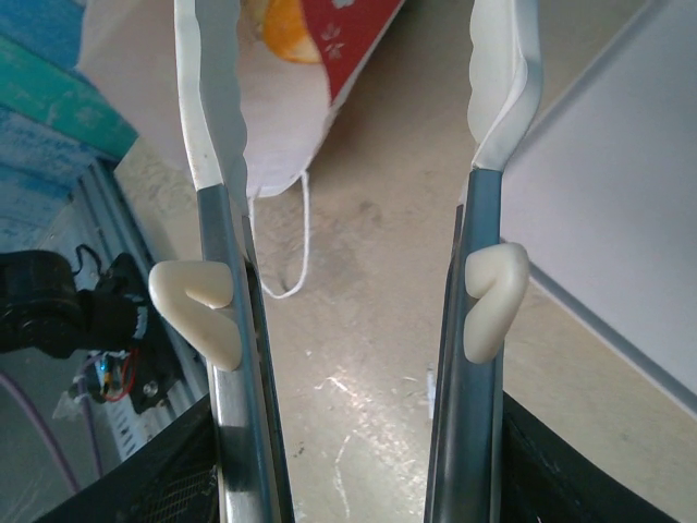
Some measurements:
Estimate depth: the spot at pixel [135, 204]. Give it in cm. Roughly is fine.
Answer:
It's about 56 cm away.
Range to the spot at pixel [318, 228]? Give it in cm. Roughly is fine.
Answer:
Approximately 39 cm.
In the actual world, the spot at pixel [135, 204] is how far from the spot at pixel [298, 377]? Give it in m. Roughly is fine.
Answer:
Approximately 0.36 m.
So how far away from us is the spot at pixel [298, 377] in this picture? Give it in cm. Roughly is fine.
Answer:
Its depth is about 36 cm.
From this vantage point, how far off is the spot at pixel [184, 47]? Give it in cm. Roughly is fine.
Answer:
It's roughly 10 cm from the lens.
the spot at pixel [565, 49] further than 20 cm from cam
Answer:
yep
